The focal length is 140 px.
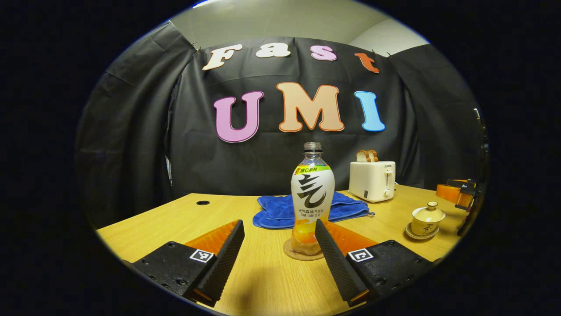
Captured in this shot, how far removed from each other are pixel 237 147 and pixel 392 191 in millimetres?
770

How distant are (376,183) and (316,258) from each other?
1.324 ft

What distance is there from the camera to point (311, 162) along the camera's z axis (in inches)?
6.81

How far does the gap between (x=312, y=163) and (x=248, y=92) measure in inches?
29.27

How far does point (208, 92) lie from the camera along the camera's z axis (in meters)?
0.731

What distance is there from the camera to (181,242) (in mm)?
185

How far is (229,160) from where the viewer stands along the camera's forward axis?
724mm

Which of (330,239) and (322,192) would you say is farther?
(322,192)

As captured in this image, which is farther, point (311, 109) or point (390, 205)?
point (311, 109)

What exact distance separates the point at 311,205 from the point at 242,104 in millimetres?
753

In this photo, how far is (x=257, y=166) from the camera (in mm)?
722

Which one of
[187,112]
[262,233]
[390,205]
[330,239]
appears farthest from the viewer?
[187,112]

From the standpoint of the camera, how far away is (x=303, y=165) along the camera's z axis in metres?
0.173

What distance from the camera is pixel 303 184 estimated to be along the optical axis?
16.6 centimetres

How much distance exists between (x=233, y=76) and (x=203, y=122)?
394 millimetres

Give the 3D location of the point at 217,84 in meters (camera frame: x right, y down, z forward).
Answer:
(-0.425, -0.576, 0.728)

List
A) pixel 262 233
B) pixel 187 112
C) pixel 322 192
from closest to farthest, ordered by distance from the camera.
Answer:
pixel 322 192 → pixel 262 233 → pixel 187 112

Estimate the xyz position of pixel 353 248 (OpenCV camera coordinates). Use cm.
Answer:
(5.4, 7.4, 7.5)

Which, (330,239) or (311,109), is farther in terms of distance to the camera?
(311,109)

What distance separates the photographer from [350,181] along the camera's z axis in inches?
24.42

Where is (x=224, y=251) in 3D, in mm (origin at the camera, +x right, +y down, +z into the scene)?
(-40, 73, 74)

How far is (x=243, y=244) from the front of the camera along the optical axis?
221mm

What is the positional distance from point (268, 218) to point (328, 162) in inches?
20.65
